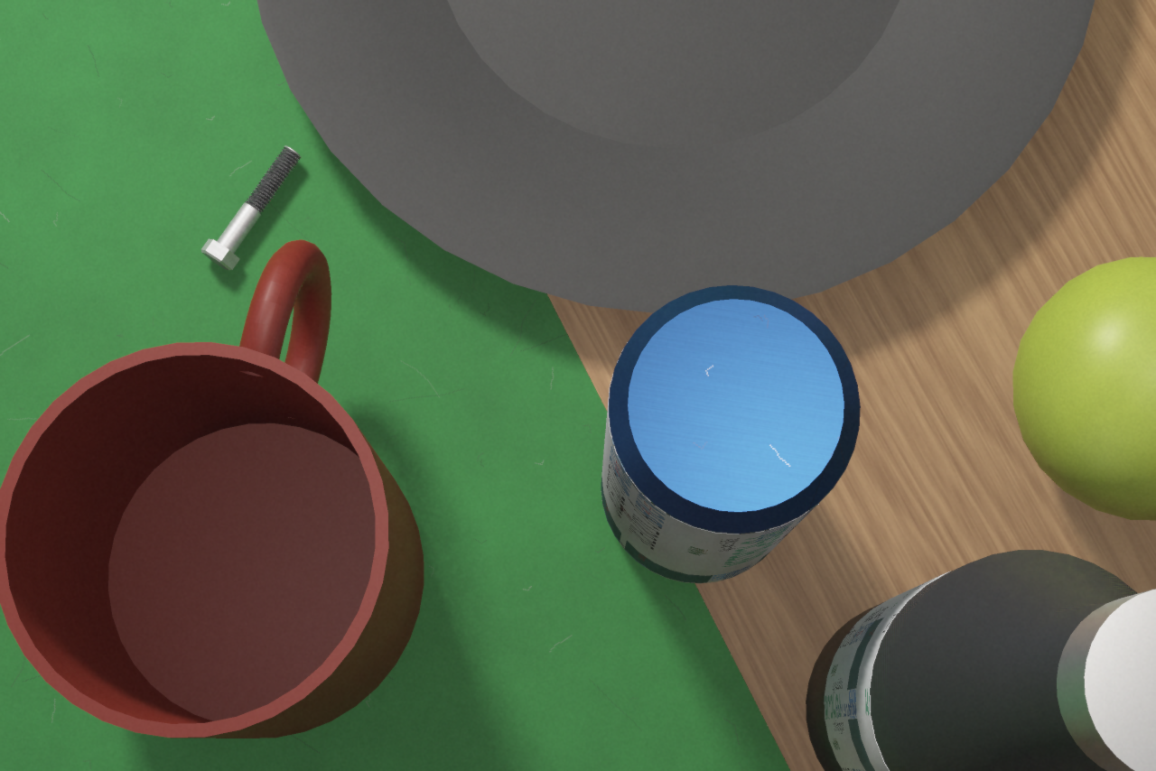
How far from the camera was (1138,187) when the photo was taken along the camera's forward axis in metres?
0.541

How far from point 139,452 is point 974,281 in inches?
9.28

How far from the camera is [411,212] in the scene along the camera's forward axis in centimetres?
52.0

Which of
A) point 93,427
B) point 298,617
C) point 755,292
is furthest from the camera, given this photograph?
point 298,617

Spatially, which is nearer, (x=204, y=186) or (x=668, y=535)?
(x=668, y=535)

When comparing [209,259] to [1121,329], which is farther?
[209,259]

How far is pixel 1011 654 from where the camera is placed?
338 mm

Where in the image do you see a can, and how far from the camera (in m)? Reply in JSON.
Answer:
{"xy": [724, 431], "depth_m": 0.392}

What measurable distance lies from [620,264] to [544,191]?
0.031 m

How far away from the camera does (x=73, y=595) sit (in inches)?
18.80

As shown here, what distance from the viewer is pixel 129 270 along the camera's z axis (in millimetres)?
537

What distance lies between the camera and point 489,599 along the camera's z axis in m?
0.520

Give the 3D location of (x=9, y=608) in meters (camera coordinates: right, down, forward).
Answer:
(-0.127, 0.050, 0.421)

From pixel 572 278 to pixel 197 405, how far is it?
0.107m

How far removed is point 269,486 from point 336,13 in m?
0.135

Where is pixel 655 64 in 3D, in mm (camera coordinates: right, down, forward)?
(22, -92, 543)

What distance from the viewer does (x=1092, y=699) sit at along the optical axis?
0.286m

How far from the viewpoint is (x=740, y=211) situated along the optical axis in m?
0.528
